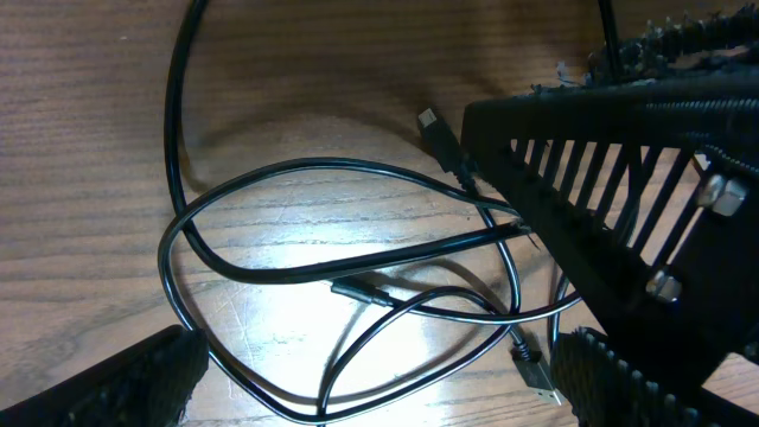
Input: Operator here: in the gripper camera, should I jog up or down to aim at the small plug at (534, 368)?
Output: Down
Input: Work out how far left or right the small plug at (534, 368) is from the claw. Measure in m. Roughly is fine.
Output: Right by 0.08 m
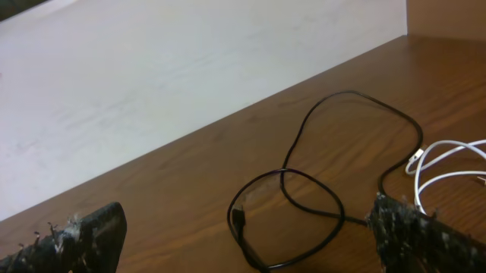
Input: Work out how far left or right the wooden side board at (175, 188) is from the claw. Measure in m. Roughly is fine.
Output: Left by 0.12 m
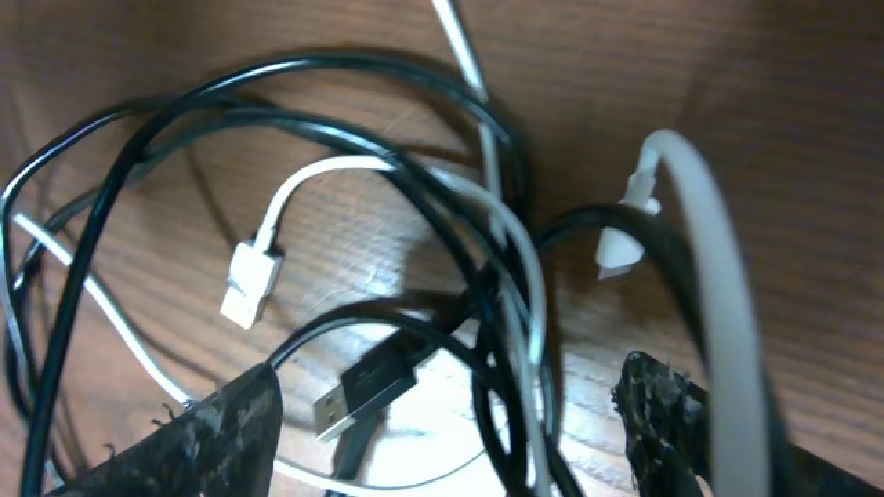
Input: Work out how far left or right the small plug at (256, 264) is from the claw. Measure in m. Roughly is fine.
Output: Left by 0.06 m
